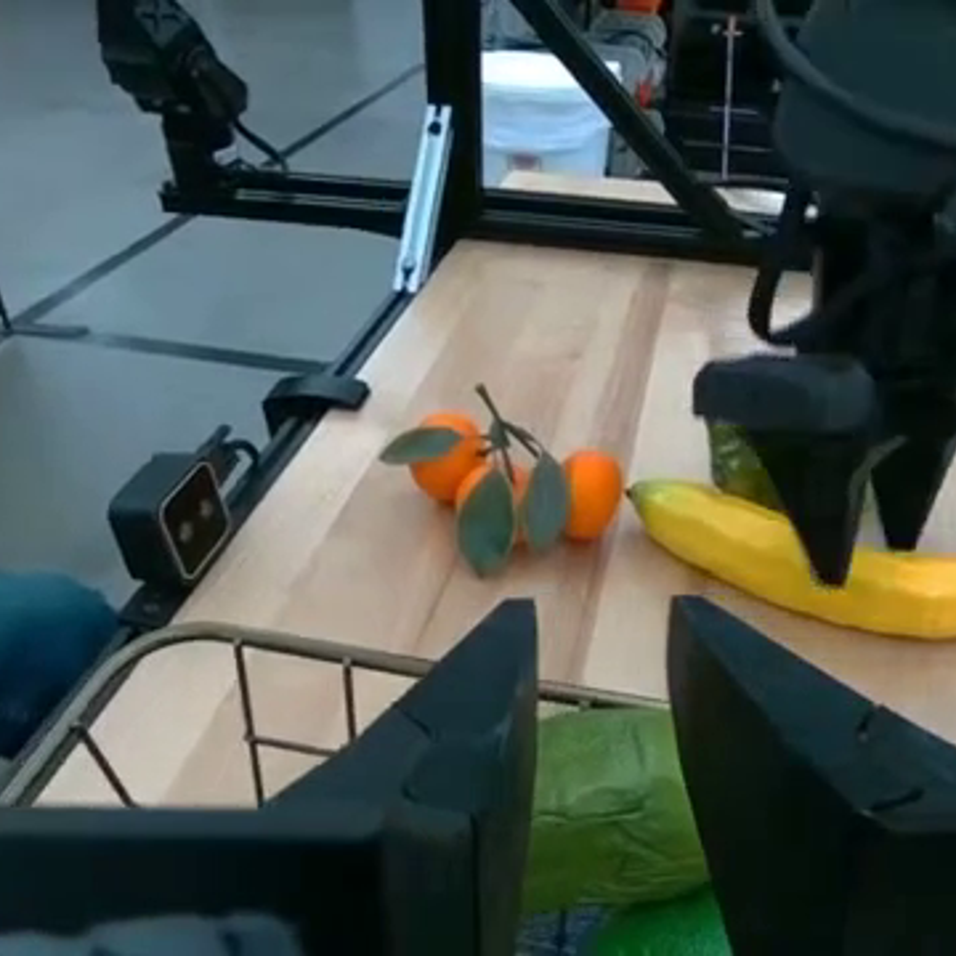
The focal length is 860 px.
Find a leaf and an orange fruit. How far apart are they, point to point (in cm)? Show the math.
Leaf: at (487, 529), depth ~ 39.4 cm
Orange fruit: at (593, 468), depth ~ 40.9 cm
Difference across the image ~ 5.7 cm
Depth difference = 40.9 - 39.4 = 1.5 cm
Straight-line distance = sqrt(difference across the image**2 + depth difference**2) = sqrt(5.7**2 + 1.5**2) = 5.9 cm
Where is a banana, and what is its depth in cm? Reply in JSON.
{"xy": [917, 596], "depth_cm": 35.8}
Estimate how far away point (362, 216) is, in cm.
74.1
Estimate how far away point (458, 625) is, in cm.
37.8
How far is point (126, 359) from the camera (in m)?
2.202
